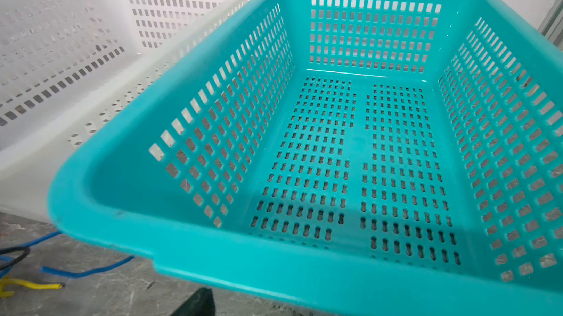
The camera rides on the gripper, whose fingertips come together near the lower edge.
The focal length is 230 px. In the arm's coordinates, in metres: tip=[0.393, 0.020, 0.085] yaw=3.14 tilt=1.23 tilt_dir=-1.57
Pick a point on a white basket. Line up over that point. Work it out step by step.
White basket: pixel (71, 34)
Spot straight below the gripper: (310, 300)
Gap right in the image ~ -0.317 m
Gap up in the image ~ 0.308 m
Image right, in the arm's axes = (cos(yaw), sin(yaw)) = (cos(3.14), sin(3.14)) = (-1.000, 0.002)
Image up, in the arm's axes = (-sin(yaw), cos(yaw)) = (-0.002, -1.000)
Move = gap right * image right + gap up * image up = -0.317 * (-1.000, 0.002) + 0.308 * (-0.002, -1.000) = (0.316, -0.309) m
New position = tip + move = (0.393, 0.020) + (0.316, -0.309) = (0.709, -0.289) m
Length of the move = sqrt(0.316**2 + (-0.309)**2) = 0.442 m
Lined up before moving (within 0.02 m)? 0.442 >= 0.02, so no
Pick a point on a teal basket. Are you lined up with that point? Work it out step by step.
Teal basket: pixel (375, 160)
Spot straight below the gripper: (310, 300)
Gap right in the image ~ 0.066 m
Gap up in the image ~ 0.141 m
Image right, in the arm's axes = (cos(yaw), sin(yaw)) = (cos(3.14), sin(3.14)) = (-1.000, 0.002)
Image up, in the arm's axes = (-sin(yaw), cos(yaw)) = (-0.002, -1.000)
Move = gap right * image right + gap up * image up = 0.066 * (-1.000, 0.002) + 0.141 * (-0.002, -1.000) = (-0.066, -0.141) m
New position = tip + move = (0.393, 0.020) + (-0.066, -0.141) = (0.327, -0.121) m
Length of the move = sqrt((-0.066)**2 + (-0.141)**2) = 0.156 m
Lined up (within 0.02 m)? 0.156 >= 0.02, so no
